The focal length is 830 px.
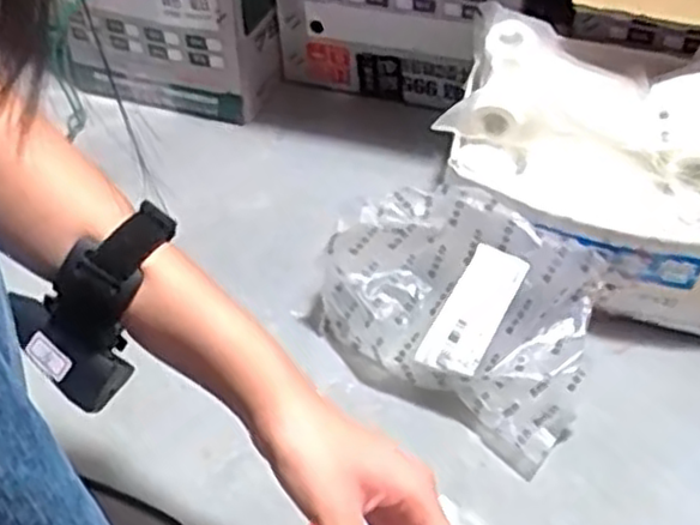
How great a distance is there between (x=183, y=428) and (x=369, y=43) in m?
0.43

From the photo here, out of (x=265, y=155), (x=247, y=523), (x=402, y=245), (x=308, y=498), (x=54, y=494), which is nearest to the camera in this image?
(x=54, y=494)

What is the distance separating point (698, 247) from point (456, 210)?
16.7 centimetres

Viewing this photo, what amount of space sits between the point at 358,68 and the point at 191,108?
17.7cm

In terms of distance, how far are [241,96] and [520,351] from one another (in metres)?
0.41

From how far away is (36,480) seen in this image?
273 millimetres

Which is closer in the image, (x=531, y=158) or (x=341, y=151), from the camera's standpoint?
(x=531, y=158)

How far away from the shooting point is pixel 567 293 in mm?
572

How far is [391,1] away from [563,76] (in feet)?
0.72

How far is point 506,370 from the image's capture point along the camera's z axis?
563mm

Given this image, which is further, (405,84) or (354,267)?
(405,84)

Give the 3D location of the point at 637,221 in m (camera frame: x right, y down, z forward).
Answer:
(0.202, -0.029, 0.583)

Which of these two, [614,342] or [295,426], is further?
[614,342]

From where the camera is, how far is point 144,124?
83.3 cm

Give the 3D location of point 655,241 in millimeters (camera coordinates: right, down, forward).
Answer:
(209, -14, 570)

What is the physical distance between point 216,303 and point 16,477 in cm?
14.3

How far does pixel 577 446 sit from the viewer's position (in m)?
0.60

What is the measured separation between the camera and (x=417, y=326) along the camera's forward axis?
59.2cm

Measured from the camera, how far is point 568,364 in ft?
1.82

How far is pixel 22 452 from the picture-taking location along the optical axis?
10.42 inches

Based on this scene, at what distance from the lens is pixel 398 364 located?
0.60 meters

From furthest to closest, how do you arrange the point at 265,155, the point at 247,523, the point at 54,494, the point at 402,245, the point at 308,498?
the point at 265,155, the point at 402,245, the point at 247,523, the point at 308,498, the point at 54,494

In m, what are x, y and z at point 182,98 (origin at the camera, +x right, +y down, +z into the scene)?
(-0.170, -0.166, 0.843)
